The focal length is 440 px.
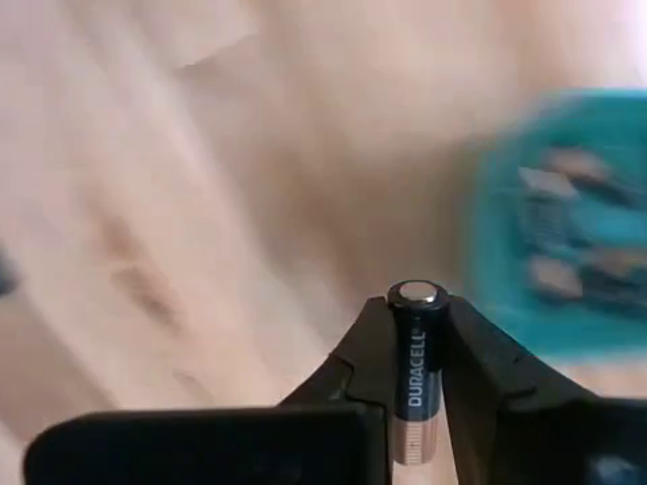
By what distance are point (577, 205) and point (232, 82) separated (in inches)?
6.43

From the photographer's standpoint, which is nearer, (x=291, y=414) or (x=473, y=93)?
(x=291, y=414)

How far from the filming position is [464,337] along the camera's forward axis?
79 millimetres

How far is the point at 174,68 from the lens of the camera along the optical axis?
179 mm

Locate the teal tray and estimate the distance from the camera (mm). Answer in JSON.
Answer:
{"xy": [636, 231], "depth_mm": 197}

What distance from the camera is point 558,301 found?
20.2 centimetres

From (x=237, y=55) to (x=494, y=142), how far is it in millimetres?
114

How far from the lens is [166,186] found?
0.611 feet

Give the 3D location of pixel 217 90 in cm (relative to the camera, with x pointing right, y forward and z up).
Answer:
(-4.1, 18.1, 6.1)

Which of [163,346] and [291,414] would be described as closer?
[291,414]

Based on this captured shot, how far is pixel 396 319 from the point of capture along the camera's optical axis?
0.09 meters

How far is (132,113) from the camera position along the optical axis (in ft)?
0.59

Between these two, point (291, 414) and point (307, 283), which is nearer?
point (291, 414)

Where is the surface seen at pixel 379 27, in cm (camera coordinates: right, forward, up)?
(2.3, 18.0, 8.9)

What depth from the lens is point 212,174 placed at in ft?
0.61

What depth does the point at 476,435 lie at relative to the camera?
0.212 feet

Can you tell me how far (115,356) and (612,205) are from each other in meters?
0.23
